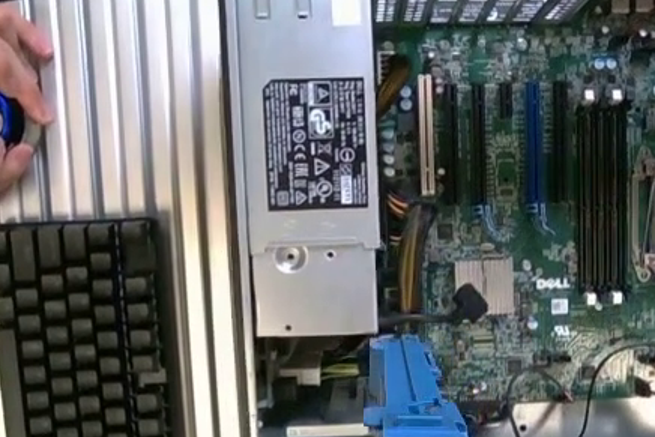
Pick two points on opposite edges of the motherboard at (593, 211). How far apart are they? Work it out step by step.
Physical size: about 29.3 cm
Opposite edges: (585, 15), (602, 396)
Size in pixels = sqrt((602 - 585)^2 + (396 - 15)^2) = 381 px
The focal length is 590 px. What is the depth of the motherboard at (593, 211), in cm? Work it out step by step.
Distance = focal length * physical size / size in pixels = 590 * 29.3 / 381 = 45.4 cm
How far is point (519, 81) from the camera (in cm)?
44.4
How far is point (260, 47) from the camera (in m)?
0.290
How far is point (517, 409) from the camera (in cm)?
47.5
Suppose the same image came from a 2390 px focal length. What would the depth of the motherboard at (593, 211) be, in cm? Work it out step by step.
Distance = focal length * physical size / size in pixels = 2390 * 29.3 / 381 = 183.8 cm
